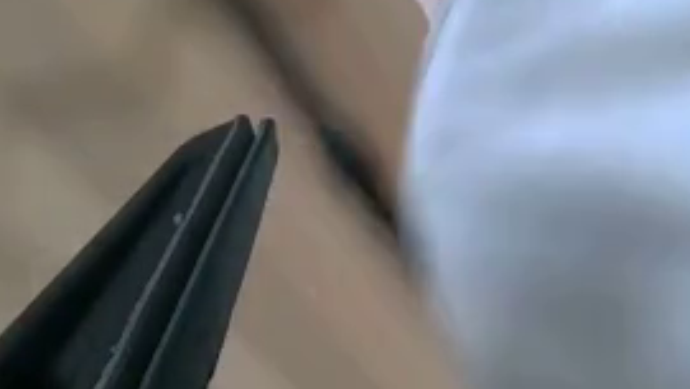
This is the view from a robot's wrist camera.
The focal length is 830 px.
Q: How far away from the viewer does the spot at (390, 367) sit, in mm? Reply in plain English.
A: The spot at (390, 367) has a depth from the camera of 1041 millimetres.
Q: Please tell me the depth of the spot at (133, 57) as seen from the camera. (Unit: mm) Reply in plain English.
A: The spot at (133, 57) appears at a camera distance of 763 millimetres.
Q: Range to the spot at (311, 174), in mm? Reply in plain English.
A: In camera coordinates, the spot at (311, 174) has a depth of 870 millimetres.
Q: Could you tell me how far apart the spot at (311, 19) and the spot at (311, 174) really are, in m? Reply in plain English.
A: distance from the spot at (311, 19) to the spot at (311, 174) is roughly 0.16 metres
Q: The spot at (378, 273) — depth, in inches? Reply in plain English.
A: In this image, the depth of the spot at (378, 273) is roughly 37 inches.
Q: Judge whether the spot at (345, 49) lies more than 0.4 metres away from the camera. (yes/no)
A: yes
